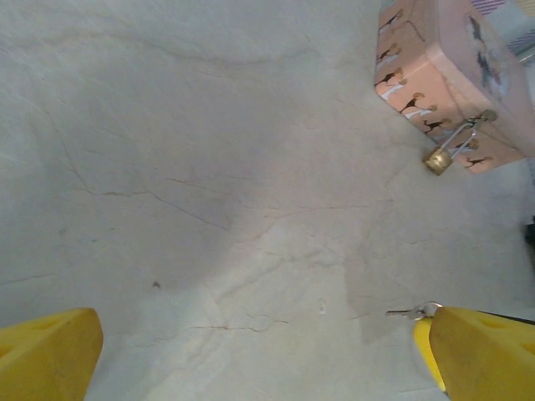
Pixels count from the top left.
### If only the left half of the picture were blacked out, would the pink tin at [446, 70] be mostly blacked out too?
no

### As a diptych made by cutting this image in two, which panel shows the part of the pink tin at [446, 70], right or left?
right

